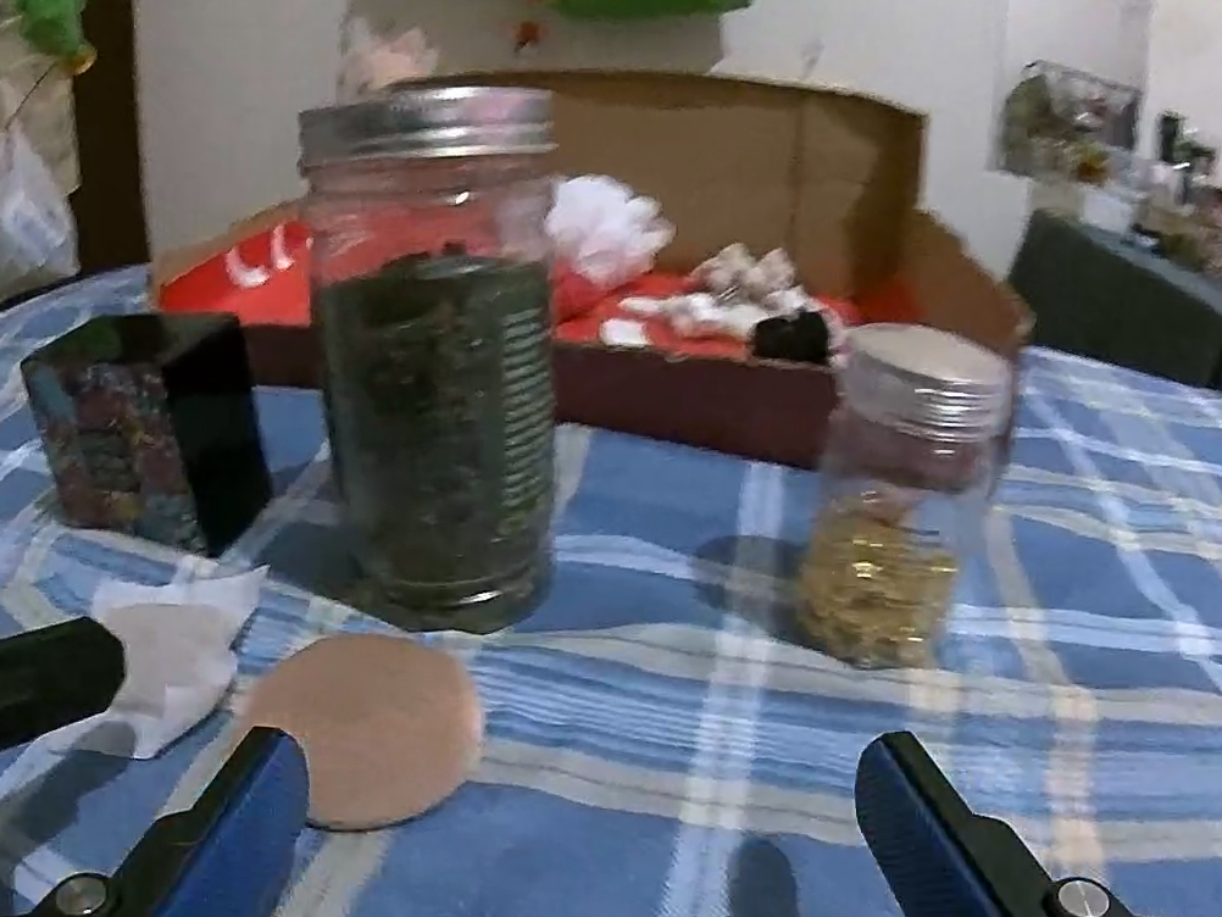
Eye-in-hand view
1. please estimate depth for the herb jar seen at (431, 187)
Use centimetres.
13.2 centimetres
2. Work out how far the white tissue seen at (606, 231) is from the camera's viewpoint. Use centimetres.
39.8 centimetres
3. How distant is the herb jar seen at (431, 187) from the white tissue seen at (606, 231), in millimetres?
288 millimetres
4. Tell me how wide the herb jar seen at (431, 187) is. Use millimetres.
51 millimetres
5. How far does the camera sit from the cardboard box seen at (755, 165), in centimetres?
43.1 centimetres
